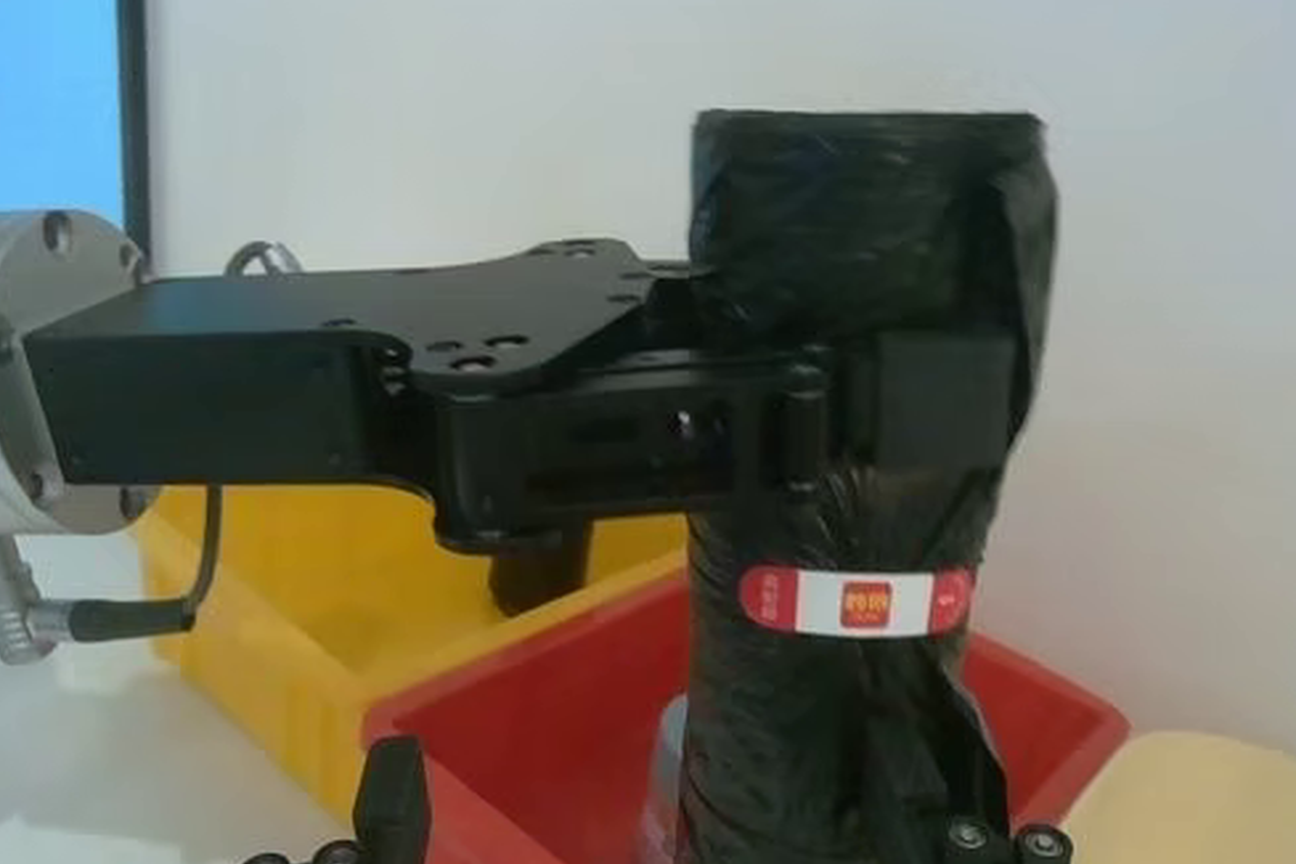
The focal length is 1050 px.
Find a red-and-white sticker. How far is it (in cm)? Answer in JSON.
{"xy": [807, 602], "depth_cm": 15.5}
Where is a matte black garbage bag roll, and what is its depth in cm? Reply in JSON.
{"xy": [844, 226], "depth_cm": 13.3}
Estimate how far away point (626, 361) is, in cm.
14.0
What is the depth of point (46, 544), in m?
0.493
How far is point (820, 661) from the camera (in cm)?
16.1
